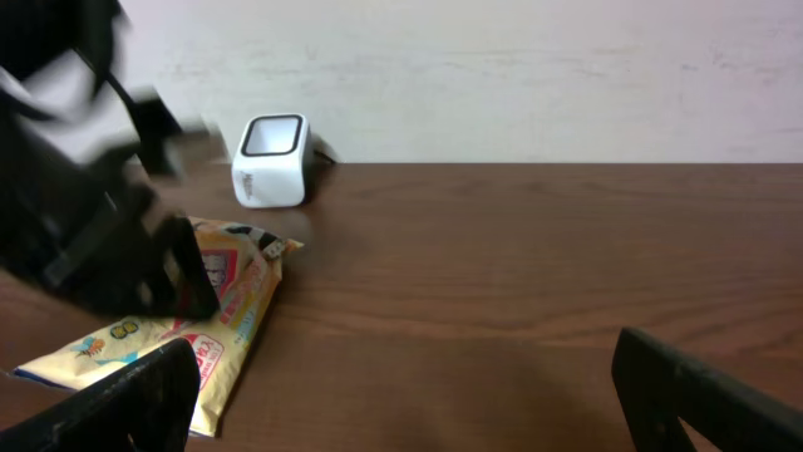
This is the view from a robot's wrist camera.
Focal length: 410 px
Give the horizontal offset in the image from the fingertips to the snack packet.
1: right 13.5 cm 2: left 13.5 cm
2
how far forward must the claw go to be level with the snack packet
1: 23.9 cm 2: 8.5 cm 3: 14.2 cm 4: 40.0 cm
1
